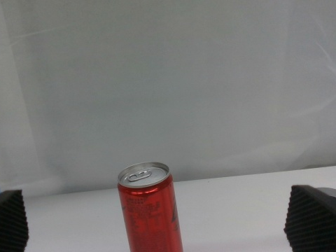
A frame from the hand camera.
Please report the distance between the lens and the spot at pixel <238, 118>. Around 23.4 inches.
What is the depth value of the red can near <150, 206>? Around 11.4 inches.
Judging from the image, how far is the spot at pixel <238, 118> from the red can near <150, 206>? Around 13.8 inches.
Tell me if the spot at pixel <161, 77> is farther away than the spot at pixel <315, 238>. Yes.
What's the camera depth reading for the spot at pixel <255, 187>? Around 21.8 inches.
the depth at the spot at pixel <32, 176>? Around 24.3 inches.
Please give distance of the spot at pixel <144, 102> from the spot at pixel <32, 176>. Around 10.8 inches.
